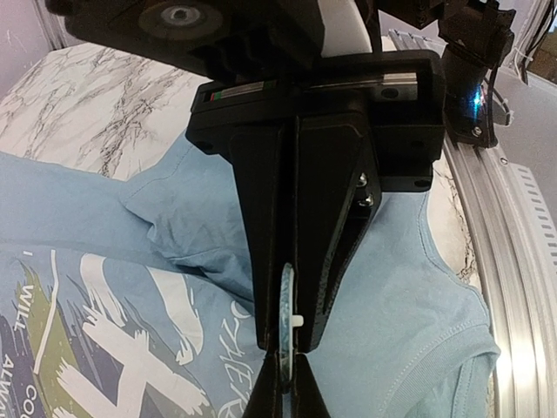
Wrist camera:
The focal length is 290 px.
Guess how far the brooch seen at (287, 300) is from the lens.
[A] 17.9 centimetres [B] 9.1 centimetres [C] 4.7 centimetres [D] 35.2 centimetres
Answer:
B
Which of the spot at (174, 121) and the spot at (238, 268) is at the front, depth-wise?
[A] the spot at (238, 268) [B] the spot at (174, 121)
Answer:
A
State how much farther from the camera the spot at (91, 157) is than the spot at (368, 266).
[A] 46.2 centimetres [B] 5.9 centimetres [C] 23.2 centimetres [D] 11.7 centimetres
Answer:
B
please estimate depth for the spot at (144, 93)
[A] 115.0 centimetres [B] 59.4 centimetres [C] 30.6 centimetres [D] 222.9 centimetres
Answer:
C
